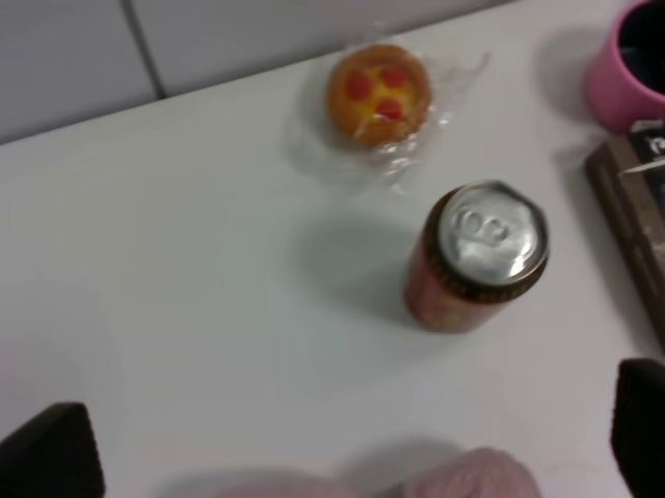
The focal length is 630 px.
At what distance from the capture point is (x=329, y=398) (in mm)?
376

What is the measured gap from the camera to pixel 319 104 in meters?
0.441

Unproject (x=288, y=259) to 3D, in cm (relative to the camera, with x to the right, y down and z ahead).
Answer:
(-3.2, 0.5, 40.2)

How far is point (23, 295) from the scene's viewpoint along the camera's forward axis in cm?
38.9

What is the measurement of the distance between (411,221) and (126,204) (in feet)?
0.611

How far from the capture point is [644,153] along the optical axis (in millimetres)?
398

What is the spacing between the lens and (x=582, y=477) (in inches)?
14.51

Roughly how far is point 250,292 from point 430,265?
13.8cm

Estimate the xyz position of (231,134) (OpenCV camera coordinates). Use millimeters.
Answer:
(-73, -81, 430)

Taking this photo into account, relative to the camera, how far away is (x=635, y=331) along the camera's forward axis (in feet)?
1.308

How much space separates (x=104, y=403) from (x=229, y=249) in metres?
0.116

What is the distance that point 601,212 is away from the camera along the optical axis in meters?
0.427

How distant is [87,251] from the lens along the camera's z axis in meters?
0.399

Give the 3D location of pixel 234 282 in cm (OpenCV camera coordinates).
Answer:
(-6.6, 1.9, 39.6)

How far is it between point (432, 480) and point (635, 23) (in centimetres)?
32.6

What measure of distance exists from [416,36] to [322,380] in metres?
0.261

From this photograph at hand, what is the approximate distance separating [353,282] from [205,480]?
14.5cm

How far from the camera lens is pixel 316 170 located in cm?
42.3
